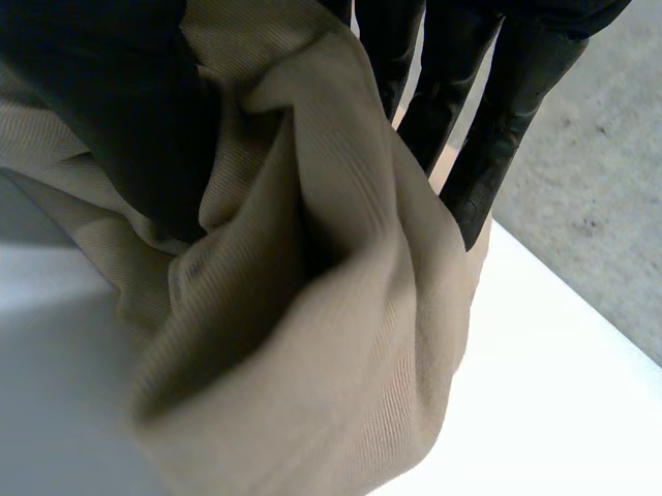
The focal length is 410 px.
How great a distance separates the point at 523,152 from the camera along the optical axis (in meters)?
0.550

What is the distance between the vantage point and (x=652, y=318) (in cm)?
49.6

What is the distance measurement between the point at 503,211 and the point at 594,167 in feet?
0.393

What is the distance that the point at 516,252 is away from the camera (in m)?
0.505

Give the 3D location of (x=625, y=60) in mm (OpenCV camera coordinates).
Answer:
(356, -221, 483)

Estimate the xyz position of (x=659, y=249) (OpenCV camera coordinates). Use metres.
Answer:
(0.399, 0.006, 0.485)

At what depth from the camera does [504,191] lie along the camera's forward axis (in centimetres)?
56.8

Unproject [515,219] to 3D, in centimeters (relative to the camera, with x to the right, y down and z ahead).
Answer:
(26.2, -3.5, 56.5)

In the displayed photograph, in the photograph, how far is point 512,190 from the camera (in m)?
0.563

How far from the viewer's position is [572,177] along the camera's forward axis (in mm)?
524

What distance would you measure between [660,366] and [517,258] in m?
0.223

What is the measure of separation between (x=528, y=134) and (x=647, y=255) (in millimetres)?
208

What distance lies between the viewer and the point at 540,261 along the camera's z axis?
0.516 meters

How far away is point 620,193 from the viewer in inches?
19.64

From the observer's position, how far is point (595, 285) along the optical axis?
52.3 cm
